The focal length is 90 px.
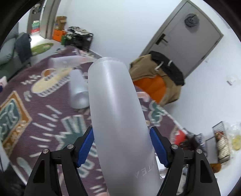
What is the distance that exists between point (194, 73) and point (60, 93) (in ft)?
5.664

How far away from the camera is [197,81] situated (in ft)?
3.245

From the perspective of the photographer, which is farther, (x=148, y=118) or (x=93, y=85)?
(x=148, y=118)

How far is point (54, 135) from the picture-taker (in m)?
0.216

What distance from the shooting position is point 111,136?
0.308ft

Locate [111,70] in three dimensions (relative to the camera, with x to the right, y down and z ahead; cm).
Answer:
(-1.4, -4.6, 12.3)

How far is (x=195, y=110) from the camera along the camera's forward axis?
0.816 m

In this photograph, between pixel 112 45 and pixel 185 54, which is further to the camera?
pixel 112 45

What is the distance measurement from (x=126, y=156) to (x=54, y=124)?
0.264 m

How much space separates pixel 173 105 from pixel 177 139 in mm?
1037

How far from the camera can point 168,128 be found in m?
0.443

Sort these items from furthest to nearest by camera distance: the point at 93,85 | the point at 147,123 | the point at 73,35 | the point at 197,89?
1. the point at 73,35
2. the point at 197,89
3. the point at 147,123
4. the point at 93,85

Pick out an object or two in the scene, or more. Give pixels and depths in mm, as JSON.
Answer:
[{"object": "tall frosted plastic cup", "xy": [119, 120], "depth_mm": 98}]

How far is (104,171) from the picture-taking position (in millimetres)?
87

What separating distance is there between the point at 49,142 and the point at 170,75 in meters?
1.033

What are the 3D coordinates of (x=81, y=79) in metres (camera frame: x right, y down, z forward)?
(-0.139, -0.083, 0.293)

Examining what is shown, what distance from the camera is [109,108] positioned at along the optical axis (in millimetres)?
102

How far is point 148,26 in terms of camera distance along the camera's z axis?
1.052 meters
